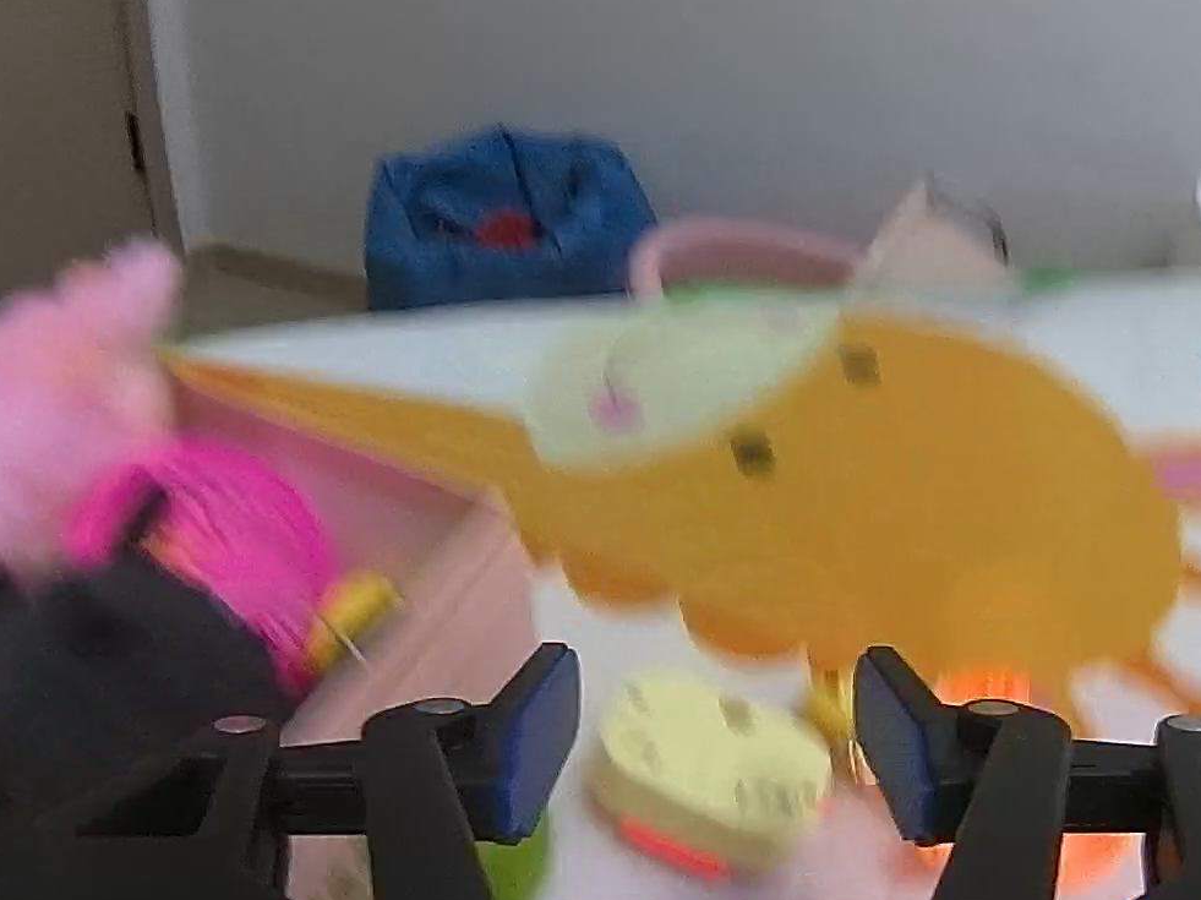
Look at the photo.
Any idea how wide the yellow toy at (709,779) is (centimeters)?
roughly 5.3 centimeters
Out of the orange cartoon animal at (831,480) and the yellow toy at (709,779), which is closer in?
the yellow toy
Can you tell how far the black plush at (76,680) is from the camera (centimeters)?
roughly 12.9 centimeters
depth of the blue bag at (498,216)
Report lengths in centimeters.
roughly 115.5 centimeters
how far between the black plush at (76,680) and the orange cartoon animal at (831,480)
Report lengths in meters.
roughly 0.237 meters
